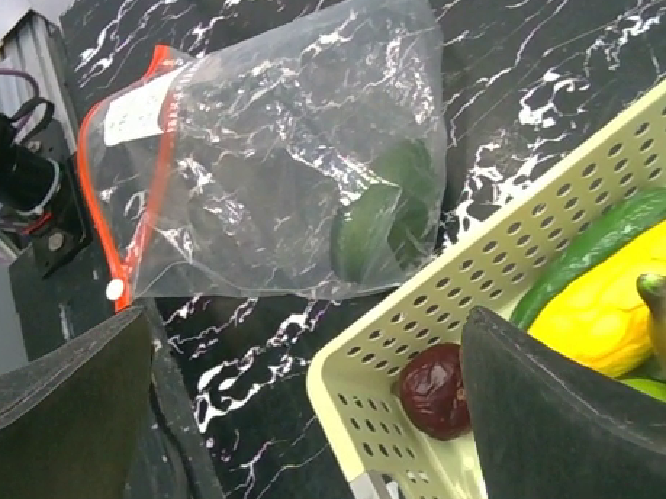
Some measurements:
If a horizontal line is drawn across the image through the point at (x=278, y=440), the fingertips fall above it.
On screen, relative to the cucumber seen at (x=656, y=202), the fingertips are lower.
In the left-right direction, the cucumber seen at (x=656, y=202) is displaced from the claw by 17.7 cm to the right.
